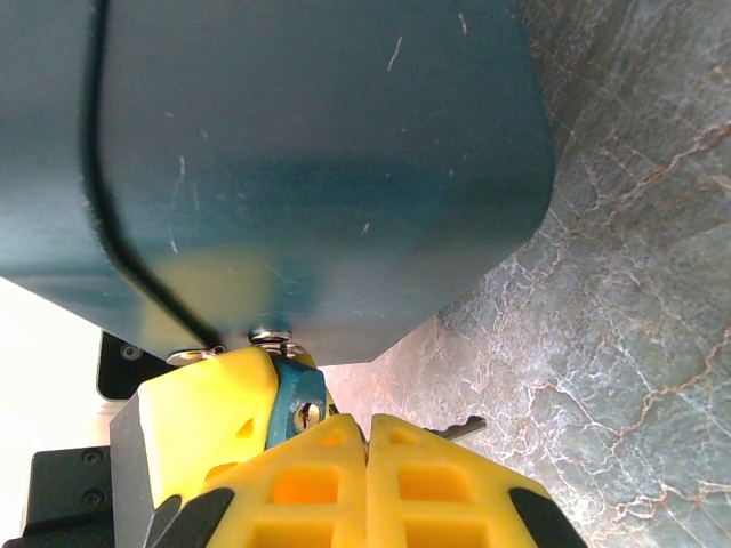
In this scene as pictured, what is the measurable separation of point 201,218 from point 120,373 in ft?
0.522

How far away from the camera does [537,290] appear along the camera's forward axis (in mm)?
128

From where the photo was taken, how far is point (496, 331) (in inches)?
5.95

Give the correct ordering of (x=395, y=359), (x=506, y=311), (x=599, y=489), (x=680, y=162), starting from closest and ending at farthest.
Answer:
(x=680, y=162) < (x=599, y=489) < (x=506, y=311) < (x=395, y=359)

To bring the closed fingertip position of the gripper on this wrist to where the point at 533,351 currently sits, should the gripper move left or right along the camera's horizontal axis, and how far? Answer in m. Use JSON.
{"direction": "right", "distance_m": 0.049}

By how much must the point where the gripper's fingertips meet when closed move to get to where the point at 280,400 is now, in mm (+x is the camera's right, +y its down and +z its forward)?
(-23, -2, 21)

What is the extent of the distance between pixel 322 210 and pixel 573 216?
0.074 meters

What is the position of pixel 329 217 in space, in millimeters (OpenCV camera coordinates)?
(-6, -8, 65)

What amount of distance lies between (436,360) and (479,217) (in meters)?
0.139

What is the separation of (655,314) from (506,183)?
2.16 inches

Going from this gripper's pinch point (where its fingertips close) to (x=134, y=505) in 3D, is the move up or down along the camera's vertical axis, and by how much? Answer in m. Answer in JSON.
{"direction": "down", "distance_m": 0.025}

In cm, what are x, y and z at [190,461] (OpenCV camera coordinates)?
(-4.3, 4.6, 10.5)

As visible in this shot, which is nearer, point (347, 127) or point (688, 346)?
point (347, 127)

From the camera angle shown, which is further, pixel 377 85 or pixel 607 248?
pixel 607 248

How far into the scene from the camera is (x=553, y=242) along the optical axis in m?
0.118

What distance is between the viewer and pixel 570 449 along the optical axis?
5.00 inches

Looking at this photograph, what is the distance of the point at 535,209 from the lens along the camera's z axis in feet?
0.223

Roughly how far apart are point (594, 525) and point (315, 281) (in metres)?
0.108

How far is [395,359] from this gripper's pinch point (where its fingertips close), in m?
0.153

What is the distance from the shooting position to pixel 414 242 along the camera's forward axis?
7.2 centimetres

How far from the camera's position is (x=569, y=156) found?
0.108 m

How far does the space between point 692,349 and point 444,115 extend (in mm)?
70

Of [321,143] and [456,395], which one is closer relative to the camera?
[321,143]

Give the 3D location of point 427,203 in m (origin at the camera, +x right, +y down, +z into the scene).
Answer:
(0.008, -0.010, 0.065)

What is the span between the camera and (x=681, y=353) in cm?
9.0

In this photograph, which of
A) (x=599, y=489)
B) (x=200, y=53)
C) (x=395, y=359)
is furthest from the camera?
(x=395, y=359)

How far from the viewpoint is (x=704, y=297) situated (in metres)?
0.084
